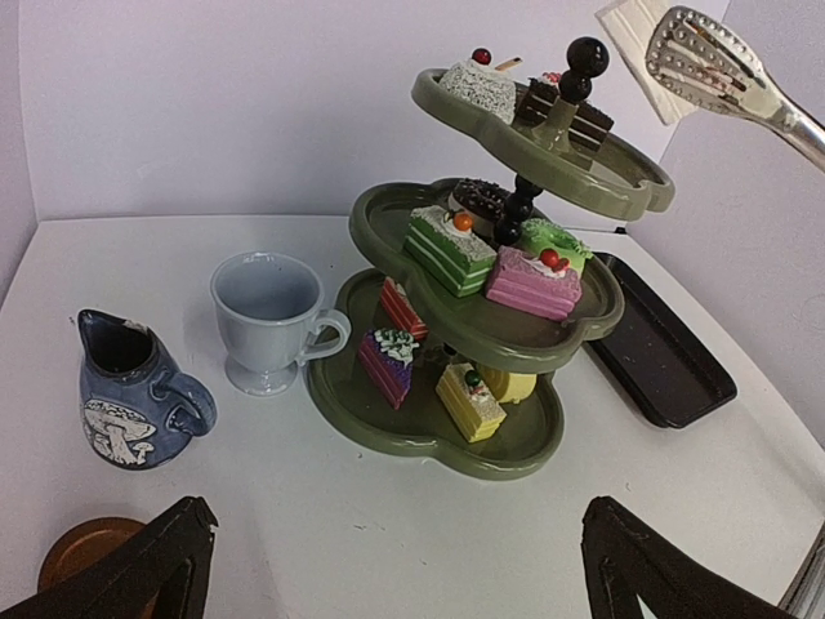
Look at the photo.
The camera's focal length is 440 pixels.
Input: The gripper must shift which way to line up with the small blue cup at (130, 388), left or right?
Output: Left.
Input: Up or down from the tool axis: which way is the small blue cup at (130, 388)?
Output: Down.
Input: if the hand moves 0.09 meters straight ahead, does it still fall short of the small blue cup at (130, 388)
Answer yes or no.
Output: Yes.
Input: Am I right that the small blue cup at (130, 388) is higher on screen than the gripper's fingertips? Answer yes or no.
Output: Yes.
